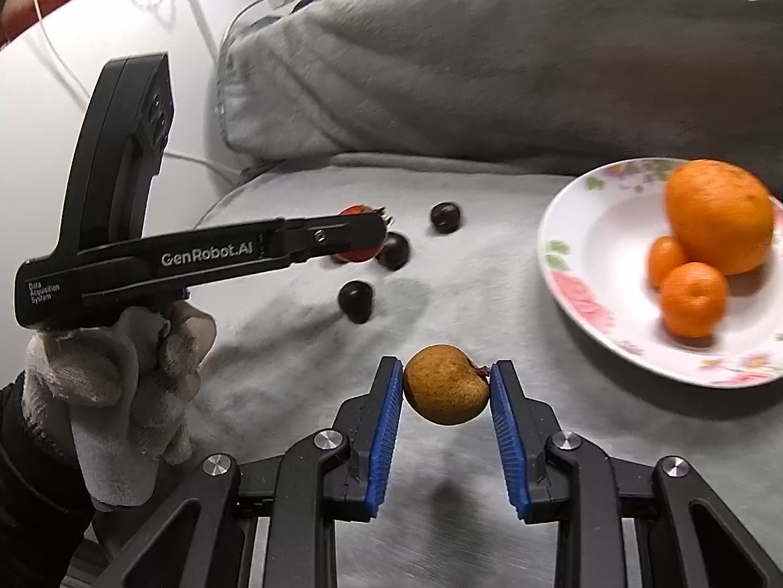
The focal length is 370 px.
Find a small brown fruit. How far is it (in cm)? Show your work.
Pixel: (447, 389)
Opposite edges: (408, 361), (481, 411)
Apparent size = sqrt((481 - 408)^2 + (411 - 361)^2) = 88 px
True size: about 3.0 cm
Depth = focal length * true size / apparent size = 370 * 3.0 / 88 = 12.6 cm
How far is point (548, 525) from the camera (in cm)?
12.0
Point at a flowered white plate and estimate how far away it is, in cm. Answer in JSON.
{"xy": [601, 225], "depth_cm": 21.9}
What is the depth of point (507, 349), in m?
0.191
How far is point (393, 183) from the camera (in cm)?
34.8
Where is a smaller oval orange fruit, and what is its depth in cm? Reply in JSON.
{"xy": [694, 288], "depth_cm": 14.4}
